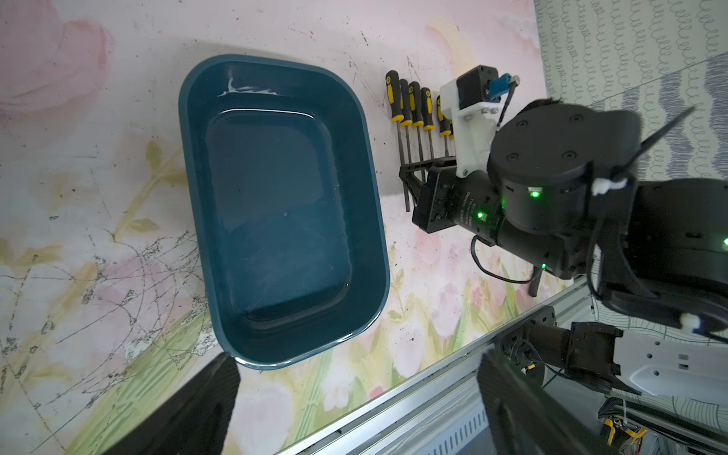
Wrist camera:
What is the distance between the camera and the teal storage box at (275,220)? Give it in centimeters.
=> 27.8
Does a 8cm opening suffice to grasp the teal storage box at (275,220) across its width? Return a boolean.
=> false
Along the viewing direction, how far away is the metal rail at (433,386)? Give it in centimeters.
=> 37.2
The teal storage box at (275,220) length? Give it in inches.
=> 9.7
